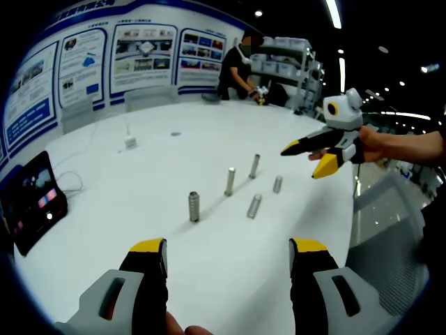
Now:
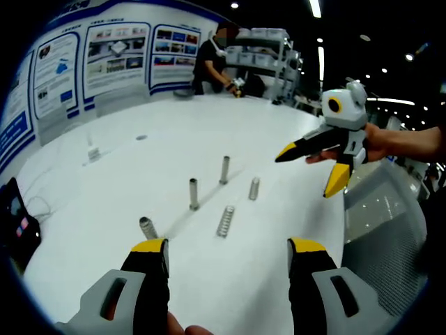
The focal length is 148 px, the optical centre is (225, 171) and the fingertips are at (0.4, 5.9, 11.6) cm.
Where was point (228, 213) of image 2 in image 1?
[256, 201]
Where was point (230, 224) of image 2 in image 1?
[258, 209]
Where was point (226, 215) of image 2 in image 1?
[255, 202]
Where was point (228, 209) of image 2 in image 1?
[257, 197]
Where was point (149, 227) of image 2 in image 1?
[196, 201]
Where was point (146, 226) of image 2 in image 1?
[194, 199]
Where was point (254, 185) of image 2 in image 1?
[278, 182]
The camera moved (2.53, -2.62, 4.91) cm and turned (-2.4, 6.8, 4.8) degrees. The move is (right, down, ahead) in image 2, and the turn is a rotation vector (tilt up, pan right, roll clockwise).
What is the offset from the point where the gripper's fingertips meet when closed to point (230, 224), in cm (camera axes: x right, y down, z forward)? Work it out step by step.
In image 1: (258, 209)
Lens distortion: small
With the camera's turn undone = (258, 209) rotated by (2.4, -6.8, -4.8) degrees = (242, 200)
Disparity in y = 200 - 224 = -24 px
Pixels from centre = 200 - 171 = 29 px
Depth = (focal length * move down - pixels from centre * move ahead) / disparity = (148 * (-2.62) - 29 * 4.91) / (-24) = (-387.76 - 142.39) / (-24) = -530.15 / (-24) = 22.1 cm
Right of the camera ~ 0.6 cm
Down from the camera ~ 8.2 cm
Offset = (right, down, depth) - fingertips = (0.6, 8.2, 22.1) - (0.4, 5.9, 11.6) = (0.2, 2.3, 10.5) cm
Would the fingertips close on that exact spot? no
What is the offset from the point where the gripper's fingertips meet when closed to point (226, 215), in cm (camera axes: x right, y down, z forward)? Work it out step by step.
In image 1: (255, 202)
Lens distortion: small
With the camera's turn undone = (255, 202) rotated by (2.4, -6.8, -4.8) degrees = (239, 193)
Disparity in y = 193 - 215 = -22 px
Pixels from centre = 193 - 171 = 22 px
Depth = (focal length * move down - pixels from centre * move ahead) / disparity = (148 * (-2.62) - 22 * 4.91) / (-22) = (-387.76 - 108.02) / (-22) = -495.78 / (-22) = 22.5 cm
Right of the camera ~ 0.1 cm
Down from the camera ~ 6.9 cm
Offset = (right, down, depth) - fingertips = (0.1, 6.9, 22.5) - (0.4, 5.9, 11.6) = (-0.3, 1.0, 10.9) cm
Would the fingertips close on that exact spot? no
